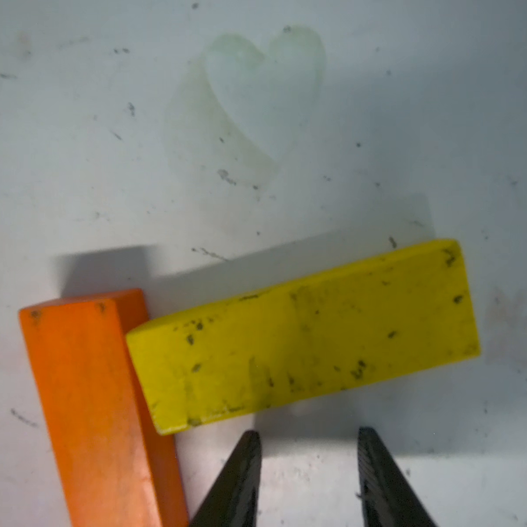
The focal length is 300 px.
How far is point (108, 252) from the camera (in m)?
0.093
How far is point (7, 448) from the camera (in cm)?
10.4
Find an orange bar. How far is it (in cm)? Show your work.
Location: (91, 410)
Opposite edges: (47, 428), (147, 408)
Span in pixels = sqrt((147 - 47)^2 + (428 - 408)^2) = 102 px
Physical span: about 3.0 cm
Distance from the camera = focal length * physical span / span in pixels = 300 * 3.0 / 102 = 8.8 cm
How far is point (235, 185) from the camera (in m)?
0.088
